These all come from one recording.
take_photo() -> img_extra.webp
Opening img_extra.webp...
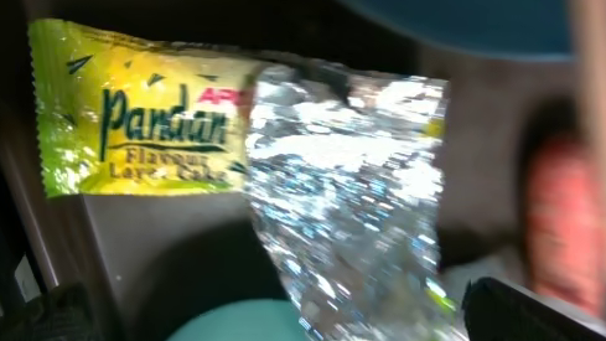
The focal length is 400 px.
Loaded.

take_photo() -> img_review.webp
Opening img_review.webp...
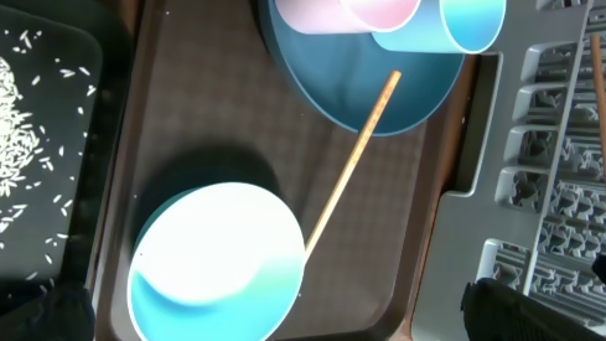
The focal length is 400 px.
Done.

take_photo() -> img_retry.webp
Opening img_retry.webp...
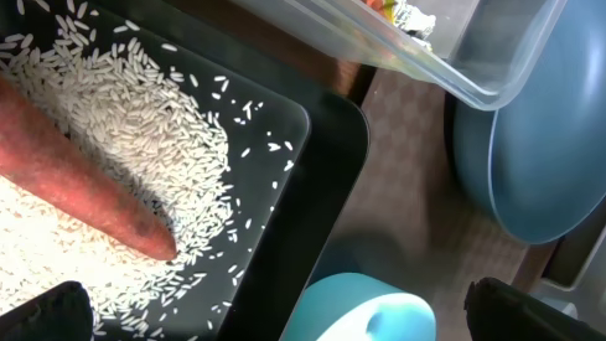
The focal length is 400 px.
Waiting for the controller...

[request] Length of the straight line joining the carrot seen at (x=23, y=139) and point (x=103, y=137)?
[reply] Approximately 0.038 m.
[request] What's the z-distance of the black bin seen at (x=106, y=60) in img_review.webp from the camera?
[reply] Approximately 0.234 m.
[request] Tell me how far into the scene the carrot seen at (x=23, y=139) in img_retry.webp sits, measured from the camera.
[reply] Approximately 0.135 m.
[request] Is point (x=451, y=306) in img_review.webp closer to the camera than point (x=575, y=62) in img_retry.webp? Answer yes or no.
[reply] No.
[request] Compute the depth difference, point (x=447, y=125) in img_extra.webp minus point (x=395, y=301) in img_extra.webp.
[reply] Approximately 0.024 m.
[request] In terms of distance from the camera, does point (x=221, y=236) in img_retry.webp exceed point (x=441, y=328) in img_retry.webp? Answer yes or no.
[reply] No.
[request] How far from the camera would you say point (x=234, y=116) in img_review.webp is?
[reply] Approximately 0.290 m.
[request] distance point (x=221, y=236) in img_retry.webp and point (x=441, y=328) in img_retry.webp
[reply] Approximately 0.253 m.
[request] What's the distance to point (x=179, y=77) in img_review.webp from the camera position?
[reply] Approximately 0.263 m.
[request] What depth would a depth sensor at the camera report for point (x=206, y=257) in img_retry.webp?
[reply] Approximately 0.222 m.
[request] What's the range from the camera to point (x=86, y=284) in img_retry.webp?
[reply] Approximately 0.189 m.
